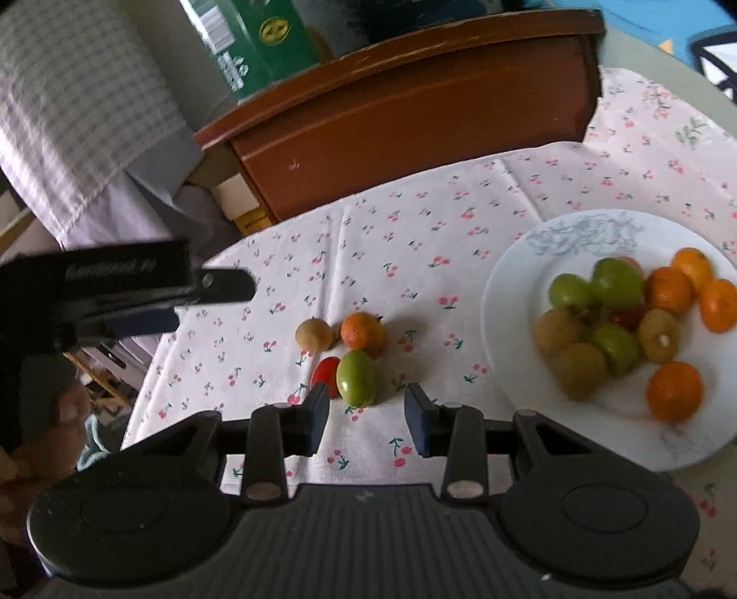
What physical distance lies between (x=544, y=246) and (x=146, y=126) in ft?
2.169

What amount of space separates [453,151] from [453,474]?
15.06 inches

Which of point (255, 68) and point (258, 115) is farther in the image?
point (258, 115)

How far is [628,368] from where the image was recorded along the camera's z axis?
0.140 m

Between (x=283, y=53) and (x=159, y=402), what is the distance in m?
0.384

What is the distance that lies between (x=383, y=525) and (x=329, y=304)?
0.255 m

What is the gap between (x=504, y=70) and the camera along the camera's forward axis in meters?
0.281

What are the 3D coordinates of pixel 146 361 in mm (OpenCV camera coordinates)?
(-537, 128, 721)

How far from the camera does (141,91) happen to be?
452 mm

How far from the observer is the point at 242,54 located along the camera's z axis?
279mm

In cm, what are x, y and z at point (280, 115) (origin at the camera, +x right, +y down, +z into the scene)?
(-9.5, -22.1, 33.9)

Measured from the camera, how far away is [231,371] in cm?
28.9

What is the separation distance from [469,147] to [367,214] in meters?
0.147

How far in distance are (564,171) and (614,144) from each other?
78 millimetres

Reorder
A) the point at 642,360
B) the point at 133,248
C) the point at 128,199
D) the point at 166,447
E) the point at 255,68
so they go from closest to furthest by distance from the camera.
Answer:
the point at 166,447 → the point at 133,248 → the point at 642,360 → the point at 255,68 → the point at 128,199

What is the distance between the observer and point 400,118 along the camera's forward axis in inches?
13.33

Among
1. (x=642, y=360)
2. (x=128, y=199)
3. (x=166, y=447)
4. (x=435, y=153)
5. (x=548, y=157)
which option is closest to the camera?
(x=166, y=447)

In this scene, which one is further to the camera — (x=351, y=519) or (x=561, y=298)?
(x=561, y=298)

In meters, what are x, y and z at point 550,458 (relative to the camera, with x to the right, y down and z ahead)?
(0.040, 0.032, 0.061)

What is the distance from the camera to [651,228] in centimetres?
19.4

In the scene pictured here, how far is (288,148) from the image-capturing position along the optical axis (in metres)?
0.372

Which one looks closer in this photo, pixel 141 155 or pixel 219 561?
pixel 219 561

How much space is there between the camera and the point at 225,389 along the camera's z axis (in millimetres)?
276
